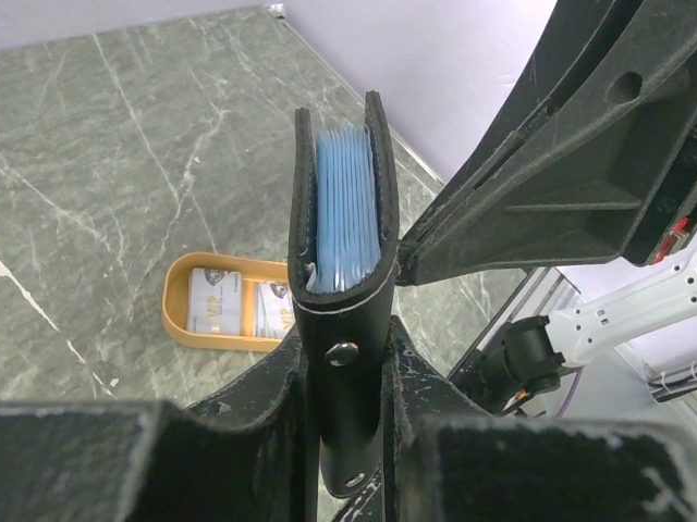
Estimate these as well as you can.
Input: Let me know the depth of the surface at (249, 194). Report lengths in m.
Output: Somewhere near 0.66 m.
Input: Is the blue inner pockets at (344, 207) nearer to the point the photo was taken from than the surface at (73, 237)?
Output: yes
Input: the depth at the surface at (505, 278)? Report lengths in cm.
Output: That's 78 cm.
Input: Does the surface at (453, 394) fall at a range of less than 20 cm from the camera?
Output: yes
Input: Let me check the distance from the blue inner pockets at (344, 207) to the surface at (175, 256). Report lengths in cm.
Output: My estimate is 52 cm.
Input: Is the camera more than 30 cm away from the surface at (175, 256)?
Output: yes
